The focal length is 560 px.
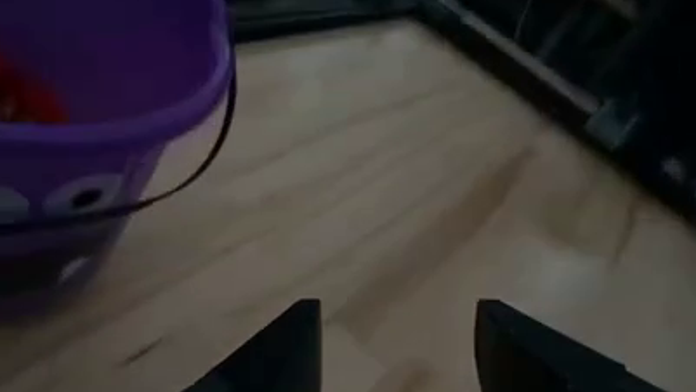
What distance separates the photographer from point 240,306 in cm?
31.3

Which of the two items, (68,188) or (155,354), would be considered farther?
(155,354)

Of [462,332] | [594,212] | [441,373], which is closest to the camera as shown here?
[441,373]

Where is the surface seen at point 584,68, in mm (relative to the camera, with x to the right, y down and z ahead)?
(1236, -666, 2971)

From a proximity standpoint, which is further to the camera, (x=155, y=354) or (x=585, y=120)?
(x=585, y=120)

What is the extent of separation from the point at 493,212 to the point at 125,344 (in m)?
0.347

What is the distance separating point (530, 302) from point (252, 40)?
1.145ft

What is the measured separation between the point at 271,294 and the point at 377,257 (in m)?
0.094

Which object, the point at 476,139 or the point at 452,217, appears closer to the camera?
the point at 452,217

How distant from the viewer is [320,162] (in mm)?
450

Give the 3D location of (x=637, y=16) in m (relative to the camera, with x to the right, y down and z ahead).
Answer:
(1.311, -0.811, 2.571)

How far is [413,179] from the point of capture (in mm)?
493

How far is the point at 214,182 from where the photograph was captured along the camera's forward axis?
37.8cm

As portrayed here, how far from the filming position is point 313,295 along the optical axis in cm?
34.3

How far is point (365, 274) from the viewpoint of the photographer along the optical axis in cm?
37.7

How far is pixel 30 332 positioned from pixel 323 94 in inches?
13.52

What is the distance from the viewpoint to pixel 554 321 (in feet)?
1.412

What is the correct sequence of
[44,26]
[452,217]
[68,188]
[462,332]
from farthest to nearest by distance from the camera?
[452,217]
[462,332]
[44,26]
[68,188]

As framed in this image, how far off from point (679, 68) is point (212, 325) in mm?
656

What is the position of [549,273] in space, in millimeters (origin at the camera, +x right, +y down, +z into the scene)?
(173, 67, 479)

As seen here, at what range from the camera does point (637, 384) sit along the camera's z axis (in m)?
0.070

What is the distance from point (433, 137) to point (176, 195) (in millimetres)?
292

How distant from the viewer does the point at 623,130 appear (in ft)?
2.478
